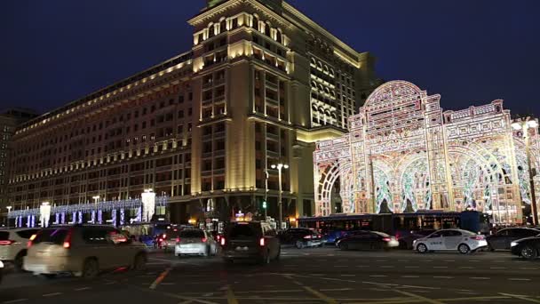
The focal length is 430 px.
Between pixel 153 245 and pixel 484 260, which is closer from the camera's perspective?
pixel 484 260

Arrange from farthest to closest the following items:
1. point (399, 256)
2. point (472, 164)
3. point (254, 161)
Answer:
point (254, 161)
point (472, 164)
point (399, 256)

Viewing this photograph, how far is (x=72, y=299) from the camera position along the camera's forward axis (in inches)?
424

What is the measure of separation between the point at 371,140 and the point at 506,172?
49.6 feet

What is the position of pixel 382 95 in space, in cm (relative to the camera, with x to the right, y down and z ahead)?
(1291, -648, 4919)

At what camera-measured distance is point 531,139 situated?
3897cm

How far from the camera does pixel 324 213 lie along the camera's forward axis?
5588cm

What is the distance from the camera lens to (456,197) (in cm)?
4403

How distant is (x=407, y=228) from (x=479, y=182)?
12.0 metres

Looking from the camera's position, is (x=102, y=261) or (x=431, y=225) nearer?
(x=102, y=261)

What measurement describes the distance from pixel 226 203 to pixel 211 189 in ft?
15.0

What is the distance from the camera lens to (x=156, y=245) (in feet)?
123

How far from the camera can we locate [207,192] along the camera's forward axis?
74.7 meters

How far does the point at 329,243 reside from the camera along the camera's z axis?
4172 centimetres

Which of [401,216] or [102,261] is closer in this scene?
[102,261]

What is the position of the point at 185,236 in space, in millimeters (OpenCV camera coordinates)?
(-4981, 4929, 25141)

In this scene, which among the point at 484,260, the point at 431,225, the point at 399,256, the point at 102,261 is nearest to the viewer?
the point at 102,261

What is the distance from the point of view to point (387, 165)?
51.1 metres

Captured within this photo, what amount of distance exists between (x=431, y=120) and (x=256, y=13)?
44678 mm

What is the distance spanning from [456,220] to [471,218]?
54.9 inches

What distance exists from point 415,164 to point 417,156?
2799 millimetres

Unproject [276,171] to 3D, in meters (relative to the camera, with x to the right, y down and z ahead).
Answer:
(1.18, 3.40, 76.12)

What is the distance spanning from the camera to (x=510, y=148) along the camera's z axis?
3878 cm
